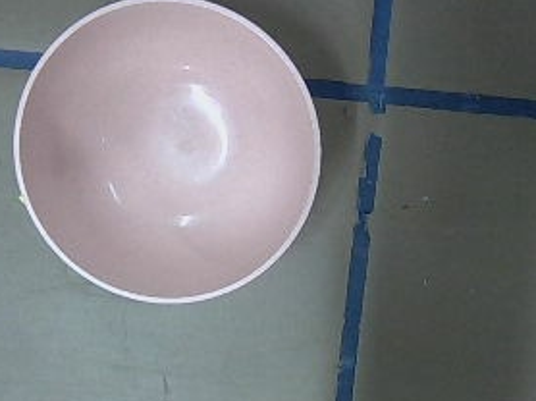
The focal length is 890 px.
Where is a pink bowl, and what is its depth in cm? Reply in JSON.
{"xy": [168, 133], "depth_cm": 49.2}
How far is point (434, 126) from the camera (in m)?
0.49
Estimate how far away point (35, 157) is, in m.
0.45
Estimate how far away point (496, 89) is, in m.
0.49
